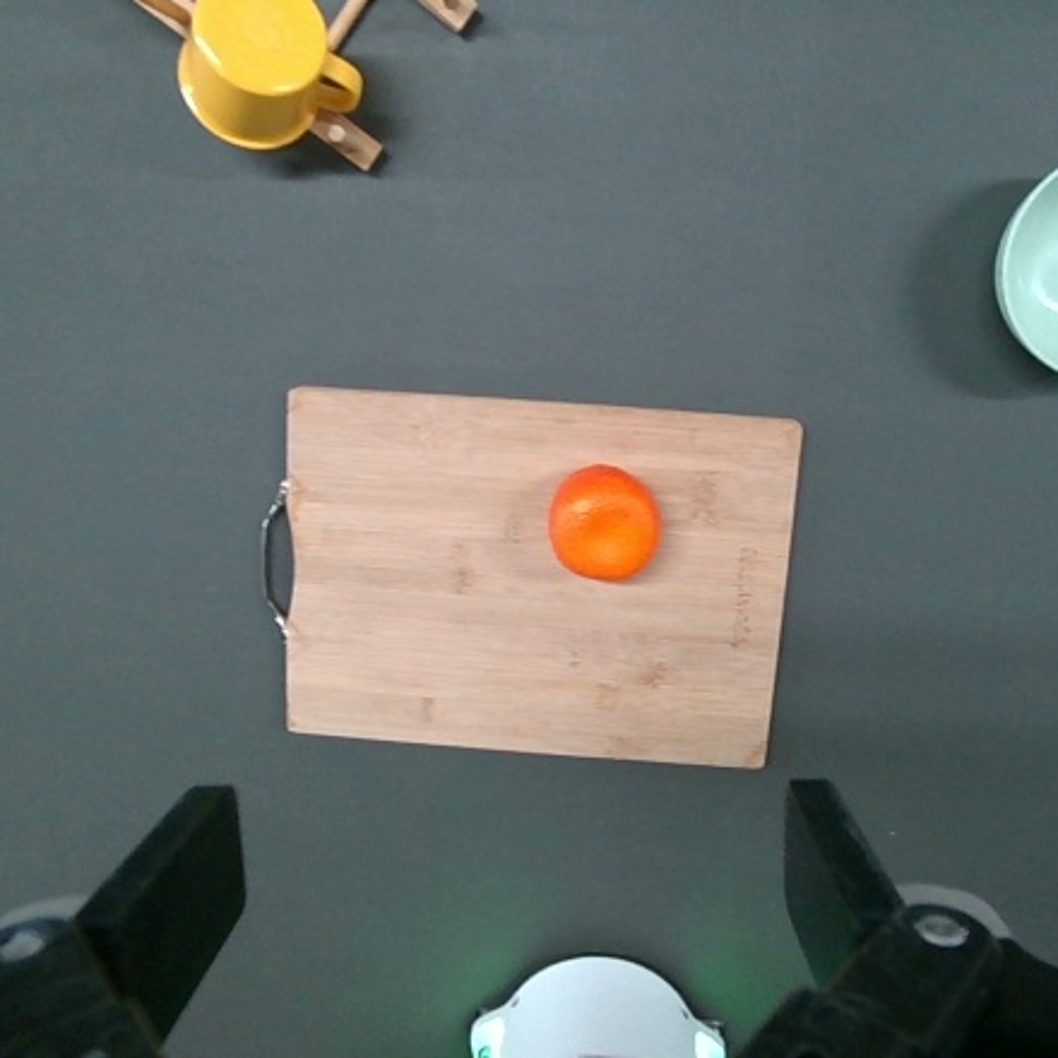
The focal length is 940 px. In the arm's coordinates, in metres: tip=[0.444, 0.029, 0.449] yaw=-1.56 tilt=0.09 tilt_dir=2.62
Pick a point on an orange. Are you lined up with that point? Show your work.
Orange: pixel (602, 518)
Going straight down, the gripper lands at: (586, 488)
Offset right in the picture ≈ 0.009 m
Offset up in the picture ≈ -0.015 m
Picture right, in the arm's axes = (cos(yaw), sin(yaw)) = (cos(-1.56), sin(-1.56)) = (0.011, -1.000)
Picture up, in the arm's axes = (-sin(yaw), cos(yaw)) = (1.000, 0.011)
Move = offset right · picture right + offset up · picture up = 0.009 · (0.011, -1.000) + (-0.015) · (1.000, 0.011) = (-0.015, -0.009) m
Goal = tip + move = (0.444, 0.029) + (-0.015, -0.009) = (0.429, 0.020) m
Distance to move = √((-0.015)² + (-0.009)²) = 0.017 m
Lined up (within 0.02 m)? 0.017 < 0.02, so yes
